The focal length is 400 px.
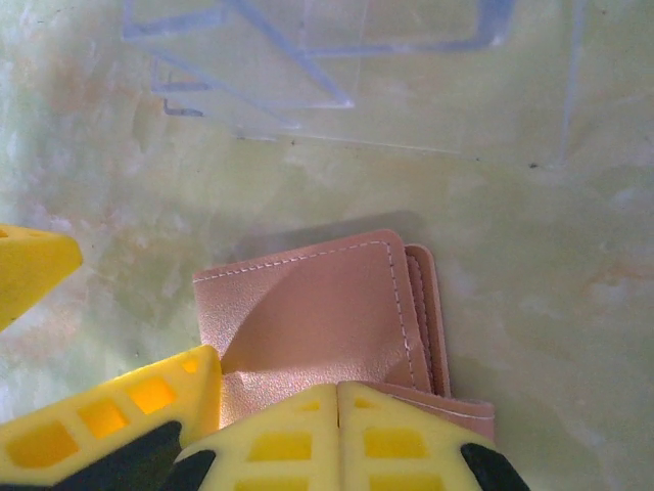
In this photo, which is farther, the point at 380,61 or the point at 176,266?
the point at 176,266

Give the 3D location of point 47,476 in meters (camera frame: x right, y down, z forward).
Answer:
(-0.051, 0.041, 0.071)

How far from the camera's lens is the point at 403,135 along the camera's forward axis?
10.7 cm

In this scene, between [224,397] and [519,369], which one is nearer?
[519,369]

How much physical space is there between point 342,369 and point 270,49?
10.0 centimetres

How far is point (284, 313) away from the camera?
0.12m

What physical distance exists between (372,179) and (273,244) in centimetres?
4.0

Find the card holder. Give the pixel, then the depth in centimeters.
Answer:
(307, 312), 11.2 centimeters

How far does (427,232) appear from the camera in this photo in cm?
10.5

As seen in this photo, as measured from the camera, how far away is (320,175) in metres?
0.12

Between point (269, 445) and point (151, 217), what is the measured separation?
0.382ft

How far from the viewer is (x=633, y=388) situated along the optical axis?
0.08m

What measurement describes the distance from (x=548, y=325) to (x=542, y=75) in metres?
0.06

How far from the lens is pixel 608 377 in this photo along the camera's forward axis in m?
0.09

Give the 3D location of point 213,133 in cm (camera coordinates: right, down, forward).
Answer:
(-4.2, -4.0, 14.1)

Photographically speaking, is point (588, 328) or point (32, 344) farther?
point (32, 344)

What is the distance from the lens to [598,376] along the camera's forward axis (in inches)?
3.42

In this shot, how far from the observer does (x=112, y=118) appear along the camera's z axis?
0.17 metres
